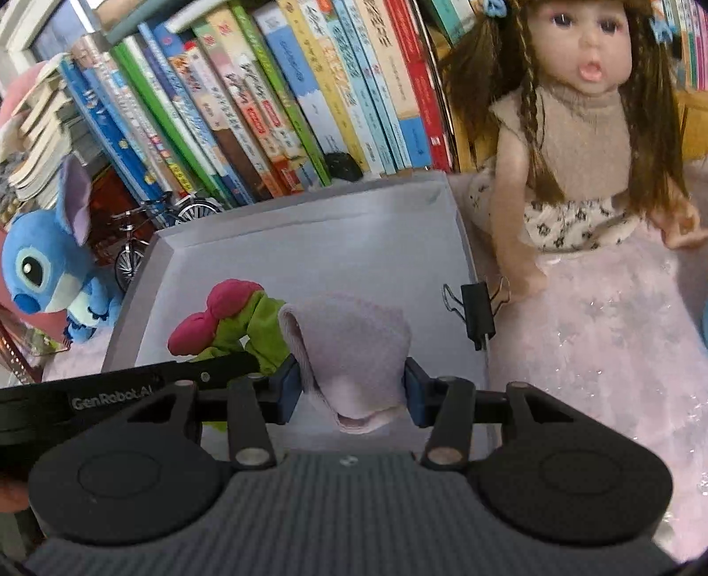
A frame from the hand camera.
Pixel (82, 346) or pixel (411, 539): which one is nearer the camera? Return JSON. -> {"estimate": "pixel (411, 539)"}
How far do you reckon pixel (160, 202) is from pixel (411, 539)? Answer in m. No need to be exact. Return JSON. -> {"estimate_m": 0.40}
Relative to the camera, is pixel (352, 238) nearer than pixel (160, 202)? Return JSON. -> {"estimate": true}
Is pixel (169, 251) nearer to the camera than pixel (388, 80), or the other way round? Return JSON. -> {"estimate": "pixel (388, 80)"}
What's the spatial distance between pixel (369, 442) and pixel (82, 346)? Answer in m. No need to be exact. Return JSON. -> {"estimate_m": 0.42}
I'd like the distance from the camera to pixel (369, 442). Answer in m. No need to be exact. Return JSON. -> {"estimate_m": 0.17}
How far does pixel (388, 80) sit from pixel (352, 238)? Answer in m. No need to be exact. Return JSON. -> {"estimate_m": 0.15}
